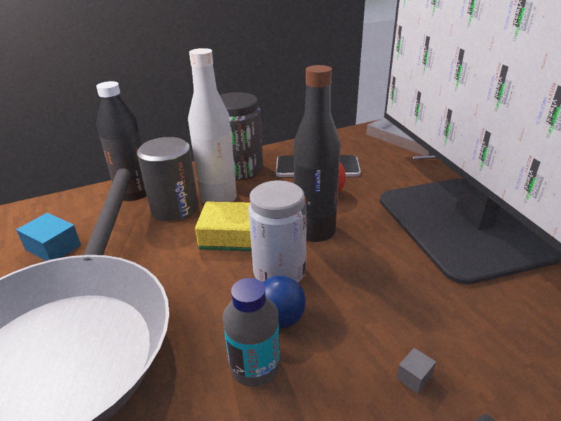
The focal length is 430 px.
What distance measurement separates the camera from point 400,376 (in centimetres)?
41.7

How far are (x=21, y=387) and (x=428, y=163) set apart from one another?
690mm

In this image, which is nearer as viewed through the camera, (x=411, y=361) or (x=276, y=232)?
(x=411, y=361)

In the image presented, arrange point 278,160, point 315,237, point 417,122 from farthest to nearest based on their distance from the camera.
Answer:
1. point 278,160
2. point 417,122
3. point 315,237

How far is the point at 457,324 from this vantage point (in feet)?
1.566

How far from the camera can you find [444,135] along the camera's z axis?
2.049 feet

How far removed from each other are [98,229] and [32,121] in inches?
21.15

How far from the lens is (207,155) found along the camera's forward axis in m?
0.639

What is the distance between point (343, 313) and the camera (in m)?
0.495

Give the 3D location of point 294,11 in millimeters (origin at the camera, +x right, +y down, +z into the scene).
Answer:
(34, -492, 1072)

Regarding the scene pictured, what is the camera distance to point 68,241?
1.948 feet

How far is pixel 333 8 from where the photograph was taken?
1113mm

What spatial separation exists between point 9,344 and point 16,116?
0.631 m

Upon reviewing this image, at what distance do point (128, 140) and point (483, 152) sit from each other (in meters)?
0.501

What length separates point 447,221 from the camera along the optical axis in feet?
2.042

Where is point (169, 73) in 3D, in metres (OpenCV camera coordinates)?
(-0.260, -0.321, 1.014)

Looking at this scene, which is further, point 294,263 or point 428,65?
point 428,65
